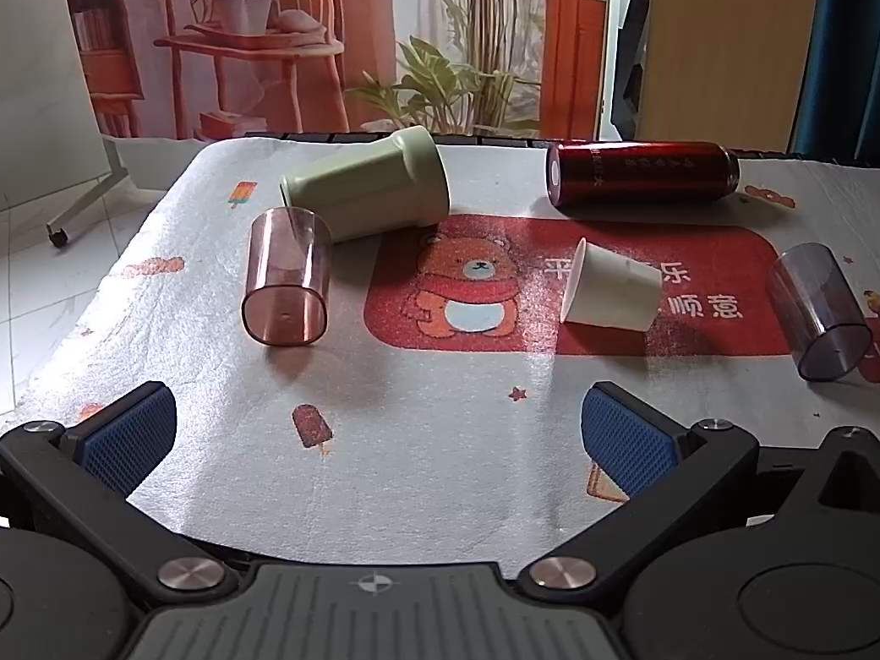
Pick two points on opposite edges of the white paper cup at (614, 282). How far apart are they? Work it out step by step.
Physical span ≈ 5.4 cm
Edges: (605, 328), (620, 255)
Span in the image = √((620 − 605)² + (328 − 255)²) = 75 px
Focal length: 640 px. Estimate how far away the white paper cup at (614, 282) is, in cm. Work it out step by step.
Distance = focal length × physical span / span in the image = 640 × 5.4 / 75 = 46.1 cm
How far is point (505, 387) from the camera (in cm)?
42.2
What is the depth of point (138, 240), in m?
0.59
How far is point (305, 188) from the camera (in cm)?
52.8
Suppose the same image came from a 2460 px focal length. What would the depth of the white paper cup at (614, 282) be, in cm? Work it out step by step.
Distance = focal length × physical span / span in the image = 2460 × 5.4 / 75 = 177.1 cm
